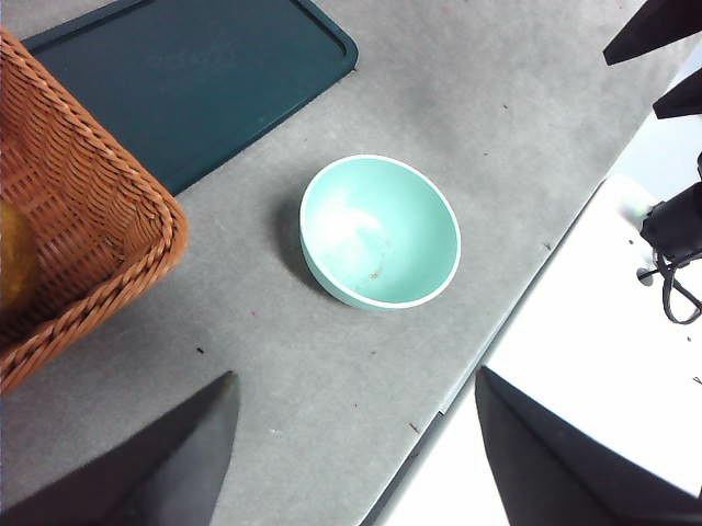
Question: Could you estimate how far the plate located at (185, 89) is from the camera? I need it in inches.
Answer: about 15.9 inches

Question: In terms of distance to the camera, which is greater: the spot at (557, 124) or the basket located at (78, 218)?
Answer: the spot at (557, 124)

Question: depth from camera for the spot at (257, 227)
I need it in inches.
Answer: about 15.0 inches

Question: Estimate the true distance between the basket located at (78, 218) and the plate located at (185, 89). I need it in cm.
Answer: about 14.0 centimeters

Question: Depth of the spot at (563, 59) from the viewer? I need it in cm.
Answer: about 58.8 centimeters

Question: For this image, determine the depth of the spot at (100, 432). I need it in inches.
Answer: about 11.7 inches

